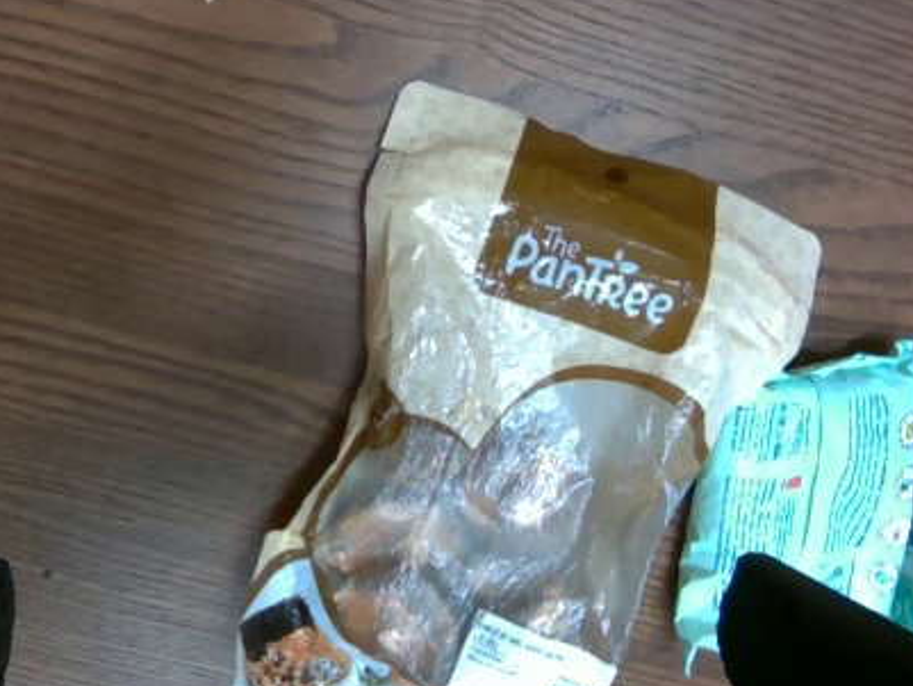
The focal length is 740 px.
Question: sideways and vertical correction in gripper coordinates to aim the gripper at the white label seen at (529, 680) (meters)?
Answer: Move 0.059 m to the right and 0.144 m down.

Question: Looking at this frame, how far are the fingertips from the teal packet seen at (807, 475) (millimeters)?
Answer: Something like 224 mm.

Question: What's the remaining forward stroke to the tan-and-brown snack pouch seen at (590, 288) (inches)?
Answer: Around 5.6 in to go.

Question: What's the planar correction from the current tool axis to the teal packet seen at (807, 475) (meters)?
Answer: The in-plane displacement from the gripper axis to the teal packet seen at (807, 475) amounts to 0.156 m to the right and 0.086 m down.

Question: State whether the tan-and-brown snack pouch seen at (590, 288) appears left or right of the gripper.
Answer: Should be right.

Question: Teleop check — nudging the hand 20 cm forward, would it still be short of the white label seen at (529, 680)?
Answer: no

